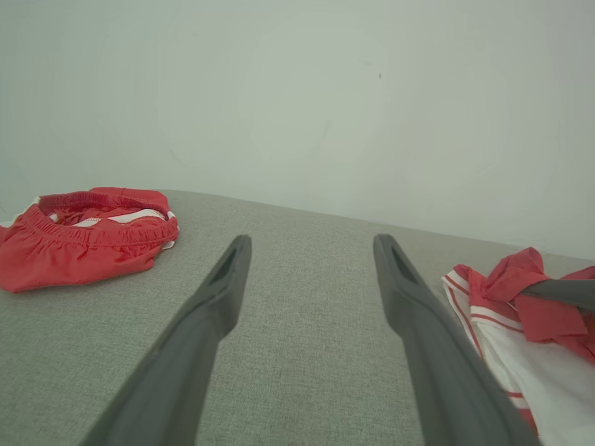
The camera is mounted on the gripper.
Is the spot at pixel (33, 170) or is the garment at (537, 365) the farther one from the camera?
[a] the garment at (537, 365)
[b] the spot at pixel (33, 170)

b

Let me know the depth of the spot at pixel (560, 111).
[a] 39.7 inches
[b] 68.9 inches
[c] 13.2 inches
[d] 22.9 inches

d

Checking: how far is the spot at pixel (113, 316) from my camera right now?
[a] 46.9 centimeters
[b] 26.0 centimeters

b

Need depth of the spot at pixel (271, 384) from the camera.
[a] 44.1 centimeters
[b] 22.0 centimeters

b

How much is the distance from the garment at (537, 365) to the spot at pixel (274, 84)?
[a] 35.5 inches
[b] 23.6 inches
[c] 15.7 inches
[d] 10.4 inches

b

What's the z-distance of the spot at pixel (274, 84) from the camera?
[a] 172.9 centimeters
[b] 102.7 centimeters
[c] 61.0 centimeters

c

